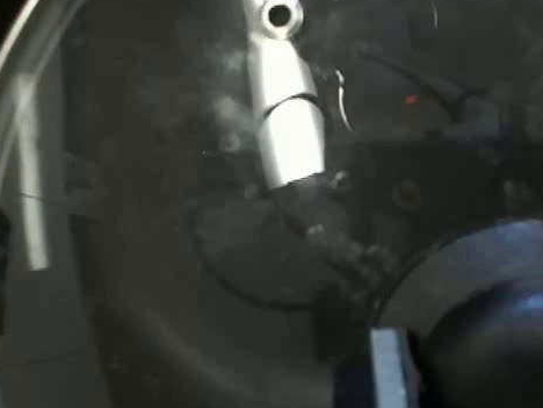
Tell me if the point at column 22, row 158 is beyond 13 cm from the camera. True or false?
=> true
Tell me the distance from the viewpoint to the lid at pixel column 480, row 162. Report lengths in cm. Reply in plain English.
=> The distance from the camera to the lid at pixel column 480, row 162 is 19.3 cm.
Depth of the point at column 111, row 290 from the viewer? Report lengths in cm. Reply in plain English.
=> The distance between the lens and the point at column 111, row 290 is 20.9 cm.
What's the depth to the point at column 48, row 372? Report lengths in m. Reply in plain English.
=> The distance between the lens and the point at column 48, row 372 is 0.212 m.
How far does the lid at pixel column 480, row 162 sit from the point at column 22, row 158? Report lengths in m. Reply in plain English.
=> As the crow flies, the point at column 22, row 158 to the lid at pixel column 480, row 162 is 0.105 m.
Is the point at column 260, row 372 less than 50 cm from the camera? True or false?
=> true
